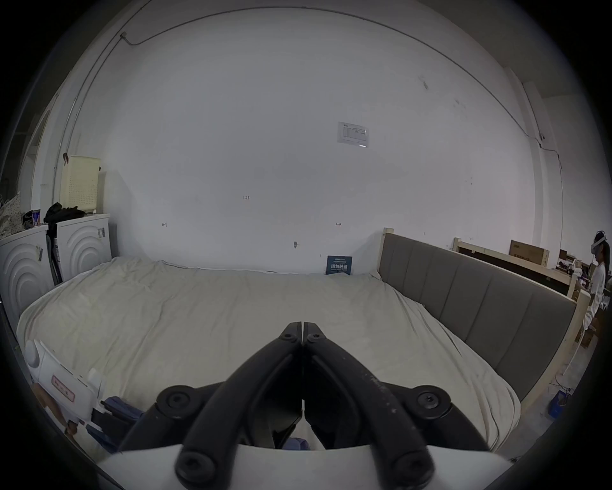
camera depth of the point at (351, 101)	1.021m
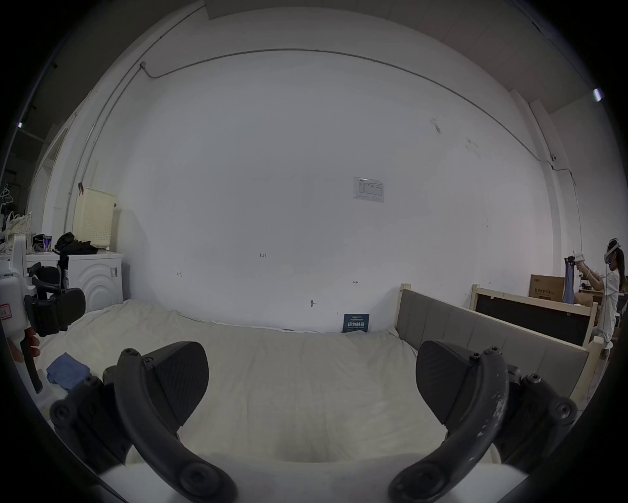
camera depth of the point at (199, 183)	1.144m
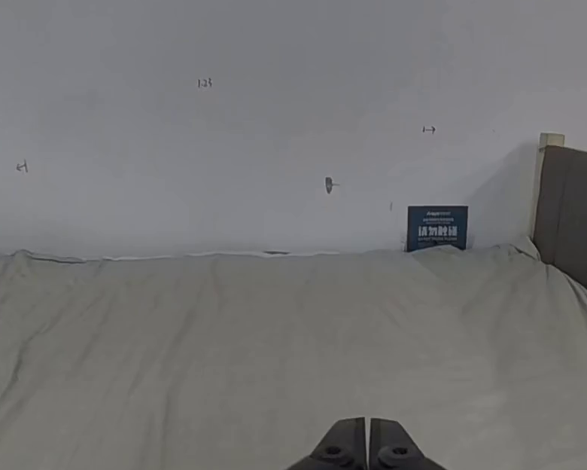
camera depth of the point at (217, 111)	1.140m
